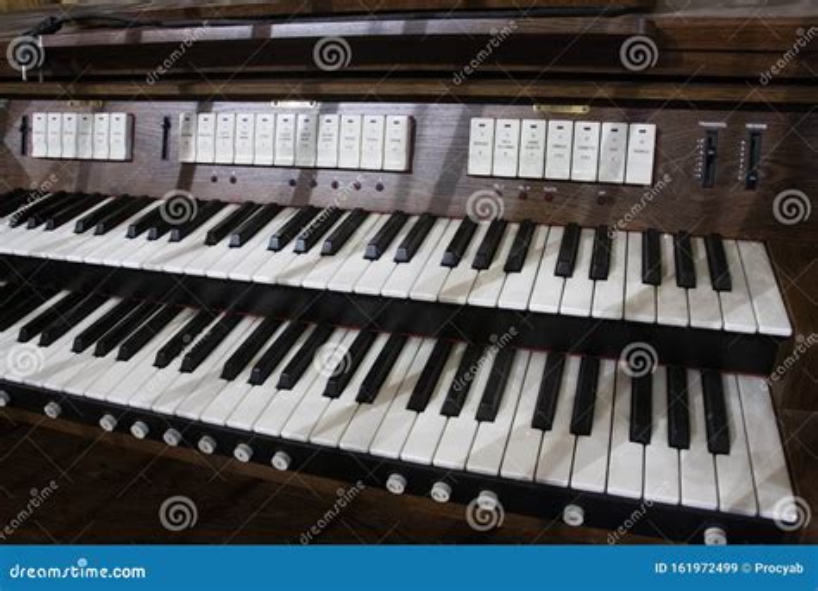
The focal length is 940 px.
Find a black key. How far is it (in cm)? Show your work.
Pixel: (679, 408)
Endpoints: (675, 367), (680, 448)
Size in the image = √((680 − 675)² + (448 − 367)²) = 81 px
Physical size ≈ 7.4 cm
Distance from the camera = focal length × physical size / size in the image = 940 × 7.4 / 81 = 85.9 cm
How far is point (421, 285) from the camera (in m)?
0.897
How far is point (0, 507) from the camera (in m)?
1.110
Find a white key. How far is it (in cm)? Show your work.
Pixel: (767, 451)
Endpoints: (748, 375), (780, 519)
Size in the image = √((780 − 748)² + (519 − 375)²) = 148 px
Physical size ≈ 12.7 cm
Distance from the camera = focal length × physical size / size in the image = 940 × 12.7 / 148 = 80.7 cm
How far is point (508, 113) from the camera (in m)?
0.984
